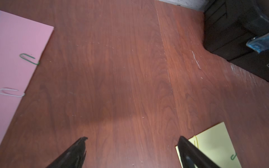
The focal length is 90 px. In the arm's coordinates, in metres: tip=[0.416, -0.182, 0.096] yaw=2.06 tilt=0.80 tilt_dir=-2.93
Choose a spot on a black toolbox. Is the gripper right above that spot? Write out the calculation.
Black toolbox: at (232, 29)
Where the gripper would land: (120, 129)
Offset right in the picture ≈ 0.240 m
Offset up in the picture ≈ 0.201 m
Picture right, in the arm's axes = (cos(yaw), sin(yaw)) = (cos(2.06), sin(2.06)) = (-0.470, 0.883)
Picture up, in the arm's axes = (-sin(yaw), cos(yaw)) = (-0.883, -0.470)
Move = offset right · picture right + offset up · picture up = 0.240 · (-0.470, 0.883) + 0.201 · (-0.883, -0.470) = (-0.290, 0.117) m
New position = tip + move = (0.416, -0.182) + (-0.290, 0.117) = (0.126, -0.065) m
Length of the move = √((-0.290)² + 0.117²) = 0.313 m
Lined up (within 0.02 m)? 0.313 ≥ 0.02, so no
